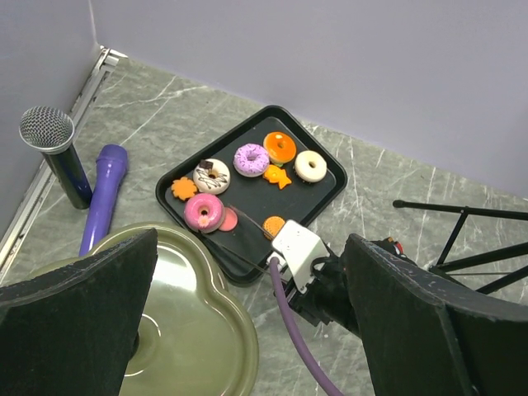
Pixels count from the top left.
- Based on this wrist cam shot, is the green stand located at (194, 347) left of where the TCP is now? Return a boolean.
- true
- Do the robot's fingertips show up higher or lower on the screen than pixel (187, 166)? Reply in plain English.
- The robot's fingertips are lower in the camera image.
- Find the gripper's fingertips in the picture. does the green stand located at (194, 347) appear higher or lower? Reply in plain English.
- The green stand located at (194, 347) is lower in the picture.
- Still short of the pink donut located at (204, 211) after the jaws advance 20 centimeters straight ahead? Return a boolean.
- true
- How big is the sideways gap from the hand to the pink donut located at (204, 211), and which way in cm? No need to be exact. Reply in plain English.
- That's 10 centimeters left.
